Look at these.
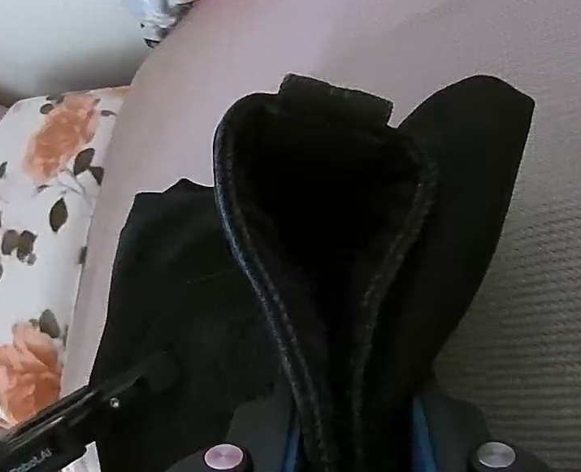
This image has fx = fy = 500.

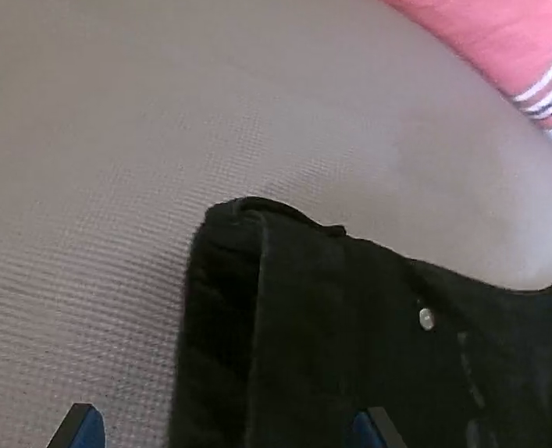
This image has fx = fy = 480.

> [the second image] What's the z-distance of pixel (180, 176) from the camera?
Around 220mm
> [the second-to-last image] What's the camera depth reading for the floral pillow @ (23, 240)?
Around 734mm
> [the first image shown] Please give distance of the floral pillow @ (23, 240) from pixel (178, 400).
Around 643mm
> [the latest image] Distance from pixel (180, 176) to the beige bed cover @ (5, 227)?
Around 84mm
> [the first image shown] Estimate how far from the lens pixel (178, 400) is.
Around 222mm
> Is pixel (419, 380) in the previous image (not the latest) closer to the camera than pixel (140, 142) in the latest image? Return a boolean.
True
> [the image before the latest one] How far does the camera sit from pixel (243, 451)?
Around 82mm
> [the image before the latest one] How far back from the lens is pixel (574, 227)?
Around 147mm
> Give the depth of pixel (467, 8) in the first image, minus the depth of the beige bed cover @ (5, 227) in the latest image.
50mm
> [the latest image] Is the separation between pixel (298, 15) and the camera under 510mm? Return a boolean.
True
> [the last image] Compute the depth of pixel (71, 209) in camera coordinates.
Around 183mm
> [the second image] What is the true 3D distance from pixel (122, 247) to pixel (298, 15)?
Around 270mm
